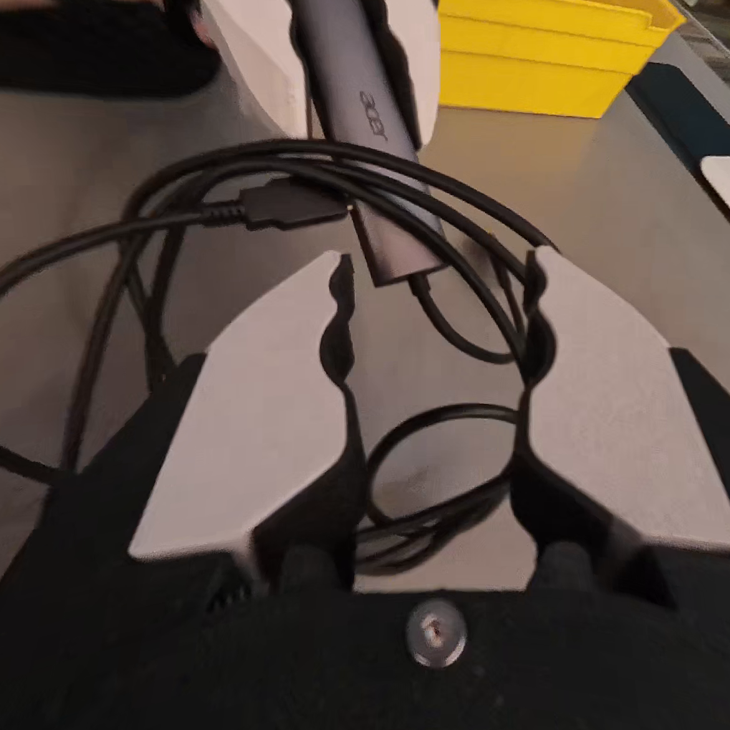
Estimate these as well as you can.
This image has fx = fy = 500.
[request] camera to the spot at pixel (57, 103) distance pls
[reply] 30.3 centimeters
[request] Kindly provide the distance between the spot at pixel (212, 249) and the spot at pixel (9, 557).
[reply] 14.8 centimeters
[request] closest to cam between the spot at pixel (368, 434) and the spot at pixel (9, 557)?
[reply] the spot at pixel (9, 557)
[request] Could you estimate how far the spot at pixel (332, 515) is from the camera?
[reply] 7.8 centimeters
[request] For this image, is the camera closer to the spot at pixel (421, 105) or not, when compared with the spot at pixel (715, 439)?
[reply] no
[request] What's the camera's distance to the spot at pixel (212, 249)?
[reply] 27.5 centimeters
